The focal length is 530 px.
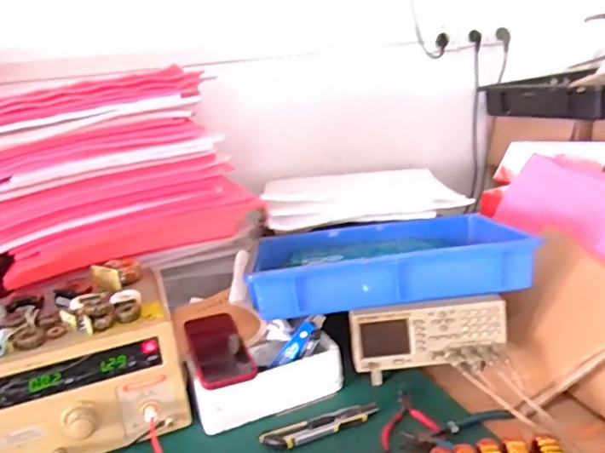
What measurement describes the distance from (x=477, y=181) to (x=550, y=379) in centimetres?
88.5

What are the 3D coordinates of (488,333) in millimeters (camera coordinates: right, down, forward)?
(259, 149, 741)

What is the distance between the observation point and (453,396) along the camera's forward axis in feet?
2.527

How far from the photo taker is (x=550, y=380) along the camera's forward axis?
2.248ft

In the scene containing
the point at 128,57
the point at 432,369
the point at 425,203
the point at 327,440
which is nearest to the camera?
the point at 327,440

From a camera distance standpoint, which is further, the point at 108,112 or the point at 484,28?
the point at 484,28

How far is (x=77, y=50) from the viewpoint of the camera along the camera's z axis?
1.290 metres

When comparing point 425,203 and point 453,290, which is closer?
point 453,290

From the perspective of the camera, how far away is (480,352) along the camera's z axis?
2.408 ft

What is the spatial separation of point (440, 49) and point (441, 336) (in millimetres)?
864

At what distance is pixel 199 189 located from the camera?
976mm

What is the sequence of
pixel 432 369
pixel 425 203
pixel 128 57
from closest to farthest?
pixel 432 369
pixel 425 203
pixel 128 57

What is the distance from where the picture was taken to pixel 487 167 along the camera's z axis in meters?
1.481

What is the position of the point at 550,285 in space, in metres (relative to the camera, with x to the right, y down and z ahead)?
(0.383, 0.091, 0.823)

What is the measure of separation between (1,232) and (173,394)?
0.395 m

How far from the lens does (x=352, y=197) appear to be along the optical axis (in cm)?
105.3

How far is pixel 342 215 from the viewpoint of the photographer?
3.297 ft

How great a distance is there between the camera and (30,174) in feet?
2.642

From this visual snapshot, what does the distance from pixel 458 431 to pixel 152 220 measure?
60.2 centimetres

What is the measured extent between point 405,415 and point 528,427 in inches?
6.08

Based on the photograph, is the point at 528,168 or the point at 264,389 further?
the point at 528,168

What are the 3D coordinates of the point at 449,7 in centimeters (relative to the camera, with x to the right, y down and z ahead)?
(36.4, -54.3, 132.1)

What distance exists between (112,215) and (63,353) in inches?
12.49
